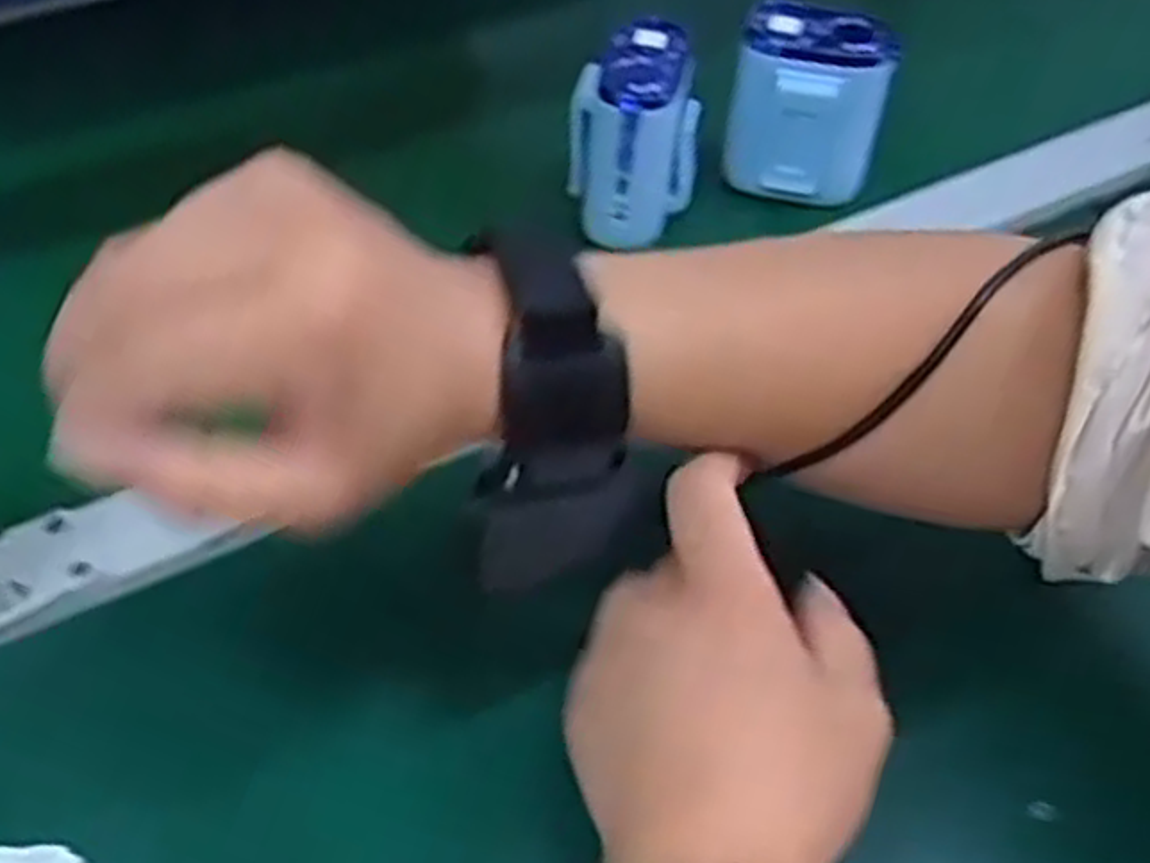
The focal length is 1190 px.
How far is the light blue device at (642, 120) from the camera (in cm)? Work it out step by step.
Opposite edges: (638, 20), (631, 250)
True size ~ 10.7 cm
Size in pixels = sqrt((638 - 631)**2 + (250 - 20)**2) = 230 px
Distance from the camera = focal length * true size / size in pixels = 1190 * 10.7 / 230 = 55.4 cm
